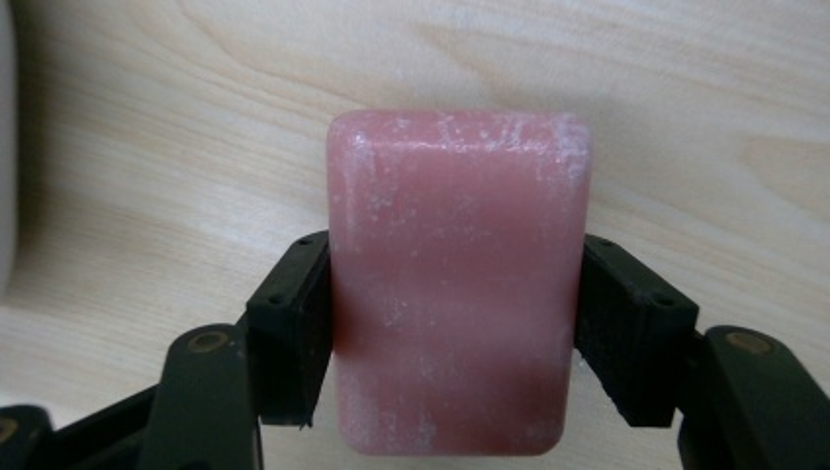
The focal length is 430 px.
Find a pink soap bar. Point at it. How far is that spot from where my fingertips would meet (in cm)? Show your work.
Where the fingertips would meet: at (447, 259), depth ≈ 11.2 cm
Pink soap bar: at (459, 185), depth ≈ 7.0 cm
Forward = object depth - fingertip depth = 7.0 - 11.2 = -4.2 cm
Right of the fingertips ≈ -0.1 cm
Down from the fingertips ≈ -1.5 cm
Distance = √(forward² + right² + down²) = √((-4.2)² + (-0.1)² + (-1.5)²) = 4.5 cm
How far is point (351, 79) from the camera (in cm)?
11.3
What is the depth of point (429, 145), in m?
0.069
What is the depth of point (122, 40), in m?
0.115
